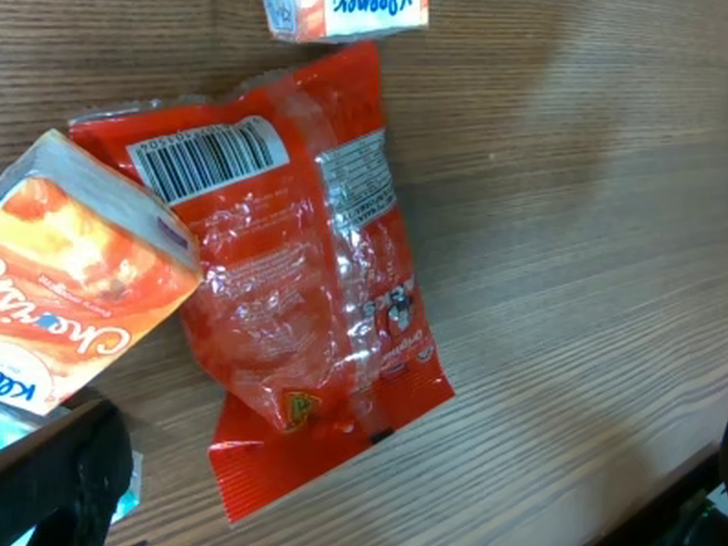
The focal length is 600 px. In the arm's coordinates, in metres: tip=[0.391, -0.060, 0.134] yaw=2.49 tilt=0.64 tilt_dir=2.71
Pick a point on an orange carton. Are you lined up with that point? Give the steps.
Orange carton: at (55, 272)
Going straight down, the gripper lands at: (205, 232)
Error right in the image ≈ -0.041 m
Error up in the image ≈ 0.001 m
Image right, in the arm's axes = (cos(yaw), sin(yaw)) = (cos(2.49), sin(2.49)) = (-0.795, 0.606)
Image up, in the arm's axes = (-sin(yaw), cos(yaw)) = (-0.606, -0.795)
Move = error right × image right + error up × image up = -0.041 × (-0.795, 0.606) + 0.001 × (-0.606, -0.795) = (0.032, -0.026) m
Target = tip + move = (0.391, -0.060) + (0.032, -0.026) = (0.423, -0.086) m
Length of the move = √(0.032² + (-0.026)²) = 0.041 m
Lined up (within 0.02 m)? 0.041 ≥ 0.02, so no
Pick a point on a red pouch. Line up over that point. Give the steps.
Red pouch: at (264, 163)
Going straight down, the gripper lands at: (205, 232)
Error right in the image ≈ 0.021 m
Error up in the image ≈ 0.019 m
Image right, in the arm's axes = (cos(yaw), sin(yaw)) = (cos(2.49), sin(2.49)) = (-0.795, 0.606)
Image up, in the arm's axes = (-sin(yaw), cos(yaw)) = (-0.606, -0.795)
Move = error right × image right + error up × image up = 0.021 × (-0.795, 0.606) + 0.019 × (-0.606, -0.795) = (-0.028, -0.002) m
Target = tip + move = (0.391, -0.060) + (-0.028, -0.002) = (0.363, -0.062) m
Length of the move = √((-0.028)² + (-0.002)²) = 0.028 m
Lined up before moving (within 0.02 m)? 0.028 ≥ 0.02, so no
